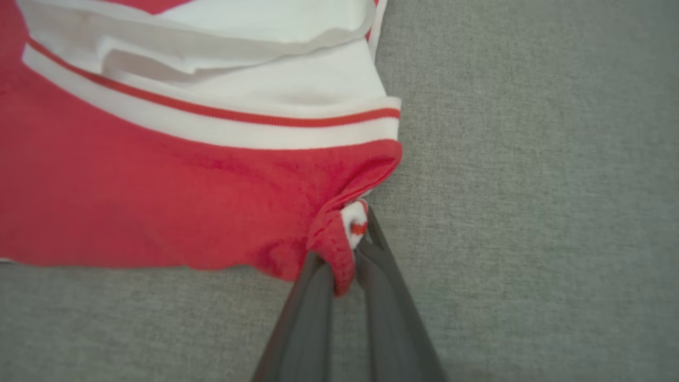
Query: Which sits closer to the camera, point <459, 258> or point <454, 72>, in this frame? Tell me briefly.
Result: In the depth comparison of point <459, 258> and point <454, 72>, the closer one is point <459, 258>.
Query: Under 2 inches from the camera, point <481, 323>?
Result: no
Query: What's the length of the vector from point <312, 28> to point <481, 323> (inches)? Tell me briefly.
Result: The distance separating point <312, 28> and point <481, 323> is roughly 5 inches.
